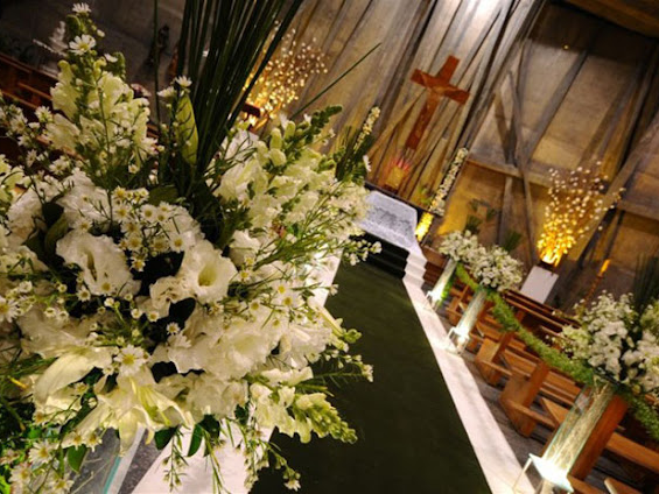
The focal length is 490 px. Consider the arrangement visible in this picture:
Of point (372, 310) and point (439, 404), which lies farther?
point (372, 310)

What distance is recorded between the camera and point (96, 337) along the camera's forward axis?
25.6 inches

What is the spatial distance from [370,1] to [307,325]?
1343 centimetres

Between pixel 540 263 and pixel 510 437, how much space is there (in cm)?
1013

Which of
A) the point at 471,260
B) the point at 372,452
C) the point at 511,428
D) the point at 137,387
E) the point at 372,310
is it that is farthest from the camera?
the point at 471,260

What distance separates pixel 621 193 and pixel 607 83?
3.27 m

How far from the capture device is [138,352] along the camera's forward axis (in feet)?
2.11

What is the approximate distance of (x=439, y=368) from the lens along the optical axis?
525 cm

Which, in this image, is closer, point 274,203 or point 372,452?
point 274,203

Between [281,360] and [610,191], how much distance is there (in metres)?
15.0

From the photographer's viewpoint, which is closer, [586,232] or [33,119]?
[33,119]

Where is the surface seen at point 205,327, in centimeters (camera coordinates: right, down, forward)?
(-19, 12, 73)

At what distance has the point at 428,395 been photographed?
14.3 feet

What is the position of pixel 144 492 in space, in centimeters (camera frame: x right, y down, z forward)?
(-62, 82, 161)

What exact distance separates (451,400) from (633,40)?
14.2 m

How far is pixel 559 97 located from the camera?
1432cm

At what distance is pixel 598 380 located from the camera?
3.40 m

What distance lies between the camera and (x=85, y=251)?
681 mm

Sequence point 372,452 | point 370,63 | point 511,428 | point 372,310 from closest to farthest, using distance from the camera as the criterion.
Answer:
point 372,452 → point 511,428 → point 372,310 → point 370,63

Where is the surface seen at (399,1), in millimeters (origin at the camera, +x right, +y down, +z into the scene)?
(1798, -6331, 12569)

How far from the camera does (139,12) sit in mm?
11313

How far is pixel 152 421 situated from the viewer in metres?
0.67

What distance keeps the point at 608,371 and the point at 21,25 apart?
13107mm
